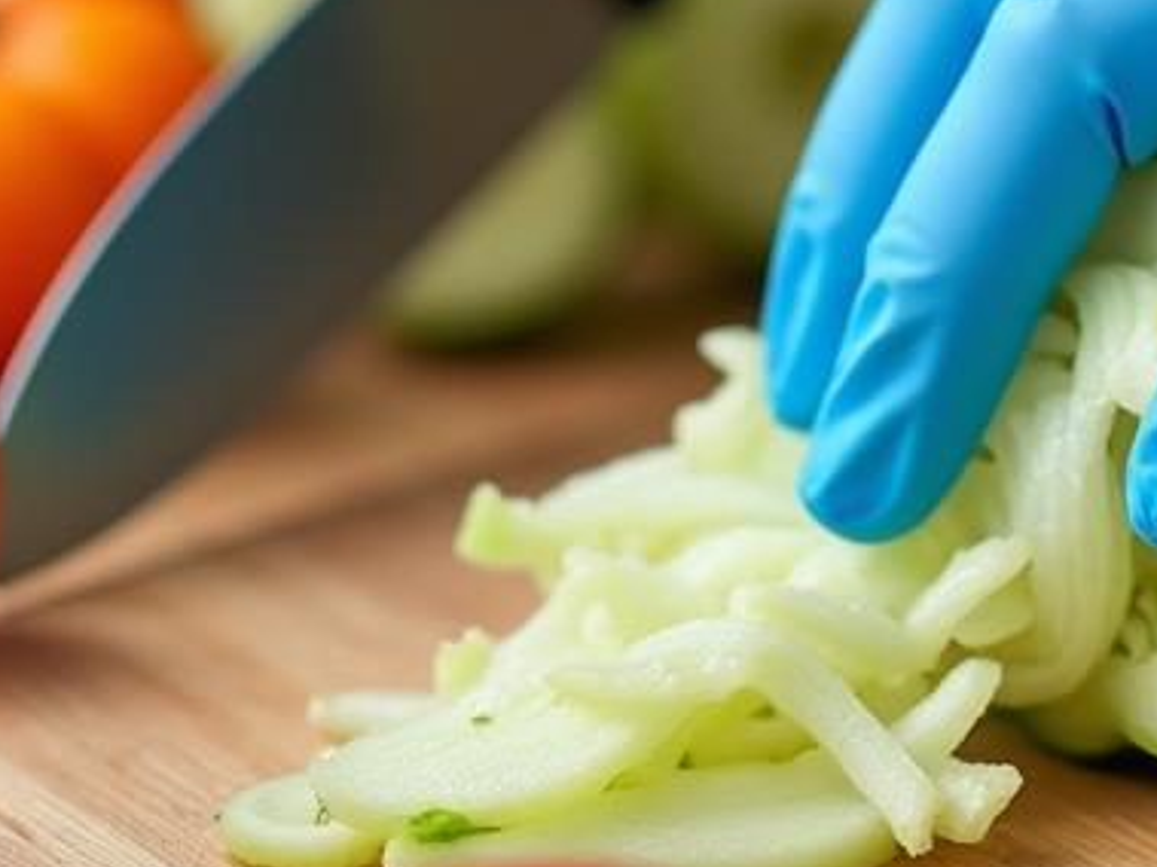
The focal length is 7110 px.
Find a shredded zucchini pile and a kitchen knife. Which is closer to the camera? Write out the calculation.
Shredded zucchini pile: pixel (755, 648), depth ~ 74.3 cm
Kitchen knife: pixel (358, 111), depth ~ 87.5 cm
Depths: 74.3 < 87.5
Closer to the camera: shredded zucchini pile
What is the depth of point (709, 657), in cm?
74.2
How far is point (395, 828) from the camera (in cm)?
73.3
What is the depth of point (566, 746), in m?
0.740
